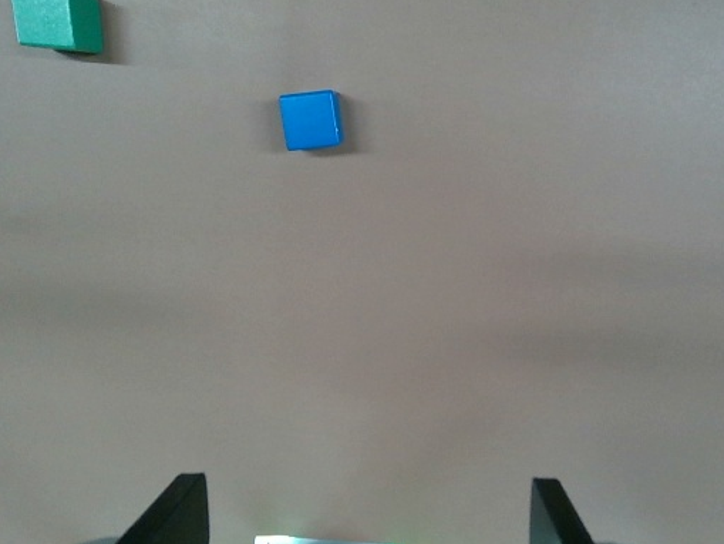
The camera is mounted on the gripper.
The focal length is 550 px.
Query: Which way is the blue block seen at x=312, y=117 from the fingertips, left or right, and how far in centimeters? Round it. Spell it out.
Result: Eight centimetres left
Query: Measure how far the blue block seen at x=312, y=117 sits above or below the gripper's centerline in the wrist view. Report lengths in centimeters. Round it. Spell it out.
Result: Eighteen centimetres up
